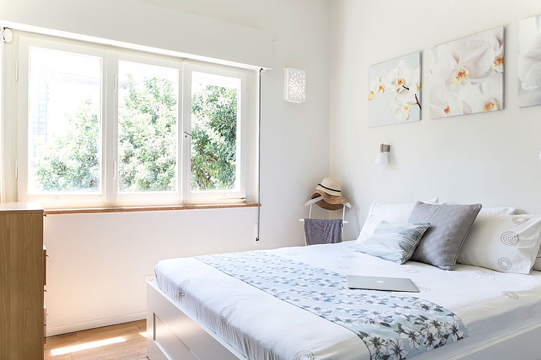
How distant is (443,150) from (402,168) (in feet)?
1.37

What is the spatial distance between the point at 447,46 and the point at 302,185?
6.04 ft

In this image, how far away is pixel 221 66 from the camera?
11.9 feet

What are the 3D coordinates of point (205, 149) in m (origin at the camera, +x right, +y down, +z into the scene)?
(-0.59, -0.28, 3.59)

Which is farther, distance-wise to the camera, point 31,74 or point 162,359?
point 31,74

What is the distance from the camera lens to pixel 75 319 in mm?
2909

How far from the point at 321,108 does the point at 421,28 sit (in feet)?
4.14

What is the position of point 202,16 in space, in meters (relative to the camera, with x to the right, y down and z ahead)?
(-0.59, -1.42, 3.38)

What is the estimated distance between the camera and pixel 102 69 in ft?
10.1

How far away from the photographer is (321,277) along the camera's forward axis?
2.09 m

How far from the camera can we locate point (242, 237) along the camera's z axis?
12.2 feet

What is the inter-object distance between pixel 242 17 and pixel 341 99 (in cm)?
129

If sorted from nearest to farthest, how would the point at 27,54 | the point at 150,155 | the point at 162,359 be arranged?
the point at 162,359 → the point at 27,54 → the point at 150,155

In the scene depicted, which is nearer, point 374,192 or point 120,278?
point 120,278

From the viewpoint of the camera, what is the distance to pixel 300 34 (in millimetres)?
4008

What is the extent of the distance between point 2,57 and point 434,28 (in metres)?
3.22

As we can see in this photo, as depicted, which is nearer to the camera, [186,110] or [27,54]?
[27,54]

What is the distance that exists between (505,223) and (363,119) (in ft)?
5.77

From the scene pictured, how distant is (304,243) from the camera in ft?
13.5

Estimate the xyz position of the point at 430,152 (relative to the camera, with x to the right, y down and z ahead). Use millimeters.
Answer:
(1312, -222, 3194)

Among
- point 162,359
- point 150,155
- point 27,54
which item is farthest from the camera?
point 150,155

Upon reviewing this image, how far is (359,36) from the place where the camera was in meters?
3.86

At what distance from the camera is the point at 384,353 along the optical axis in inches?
51.5
